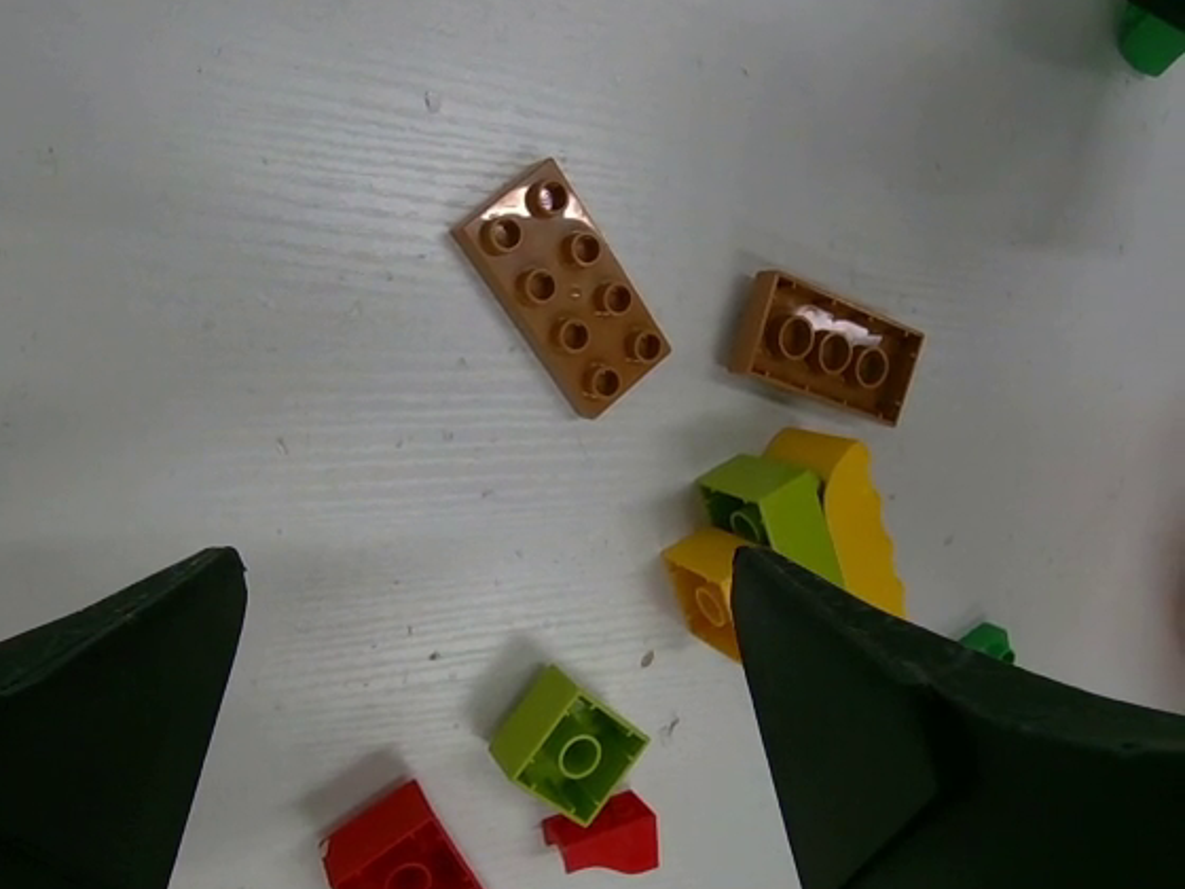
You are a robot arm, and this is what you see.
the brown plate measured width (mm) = 33
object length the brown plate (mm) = 64
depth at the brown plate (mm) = 219
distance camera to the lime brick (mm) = 230
